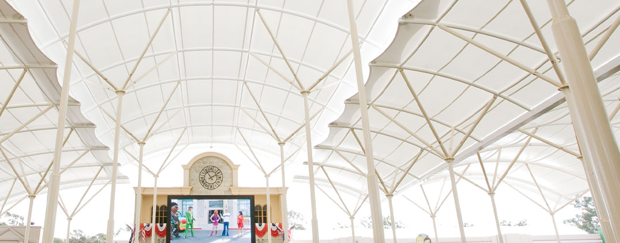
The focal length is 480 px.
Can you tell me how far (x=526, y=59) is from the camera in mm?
19418

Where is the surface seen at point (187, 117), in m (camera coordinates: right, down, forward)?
(-8.70, -0.30, 33.15)

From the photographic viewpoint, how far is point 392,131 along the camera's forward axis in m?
29.8

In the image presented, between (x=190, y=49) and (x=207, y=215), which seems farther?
(x=207, y=215)

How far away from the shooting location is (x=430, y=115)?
86.1 feet

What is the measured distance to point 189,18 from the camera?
21682 mm

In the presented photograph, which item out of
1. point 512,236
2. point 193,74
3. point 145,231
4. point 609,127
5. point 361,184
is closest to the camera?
point 609,127

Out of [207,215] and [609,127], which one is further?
[207,215]

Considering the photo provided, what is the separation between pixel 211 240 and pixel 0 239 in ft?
57.7

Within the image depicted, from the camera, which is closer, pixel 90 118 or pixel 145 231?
pixel 90 118

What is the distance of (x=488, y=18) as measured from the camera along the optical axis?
17.4 metres

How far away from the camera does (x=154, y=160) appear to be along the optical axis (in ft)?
132

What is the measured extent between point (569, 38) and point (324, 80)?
2053 cm

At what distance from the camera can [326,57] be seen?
77.0ft

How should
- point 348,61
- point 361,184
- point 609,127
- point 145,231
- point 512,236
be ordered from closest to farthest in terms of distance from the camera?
point 609,127 < point 348,61 < point 145,231 < point 361,184 < point 512,236

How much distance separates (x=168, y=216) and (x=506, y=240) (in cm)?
3130

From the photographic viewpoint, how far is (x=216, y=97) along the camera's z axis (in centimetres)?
3111

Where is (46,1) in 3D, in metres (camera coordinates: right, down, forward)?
(-9.86, -4.50, 16.61)

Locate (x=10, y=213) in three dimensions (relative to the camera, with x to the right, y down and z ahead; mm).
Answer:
(-47475, 14668, 69992)

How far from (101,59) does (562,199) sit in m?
35.6

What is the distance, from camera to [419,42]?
1817cm

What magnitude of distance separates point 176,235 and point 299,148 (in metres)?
10.5

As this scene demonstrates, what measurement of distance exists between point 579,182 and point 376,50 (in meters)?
24.5
